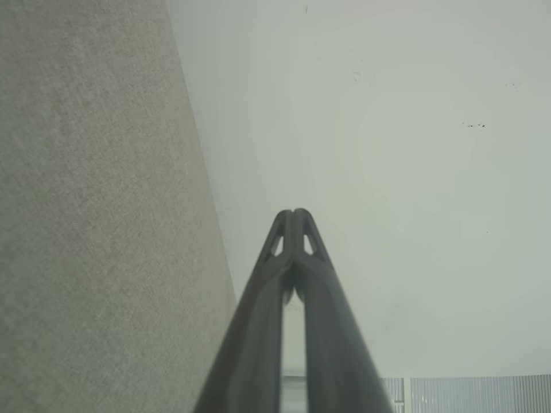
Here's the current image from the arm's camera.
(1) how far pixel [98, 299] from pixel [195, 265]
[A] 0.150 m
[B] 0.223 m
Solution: A
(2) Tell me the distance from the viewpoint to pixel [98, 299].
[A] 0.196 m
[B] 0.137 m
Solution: A
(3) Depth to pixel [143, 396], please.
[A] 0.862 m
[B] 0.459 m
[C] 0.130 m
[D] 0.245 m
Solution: D
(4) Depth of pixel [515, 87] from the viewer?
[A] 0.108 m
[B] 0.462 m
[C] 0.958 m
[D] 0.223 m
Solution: B
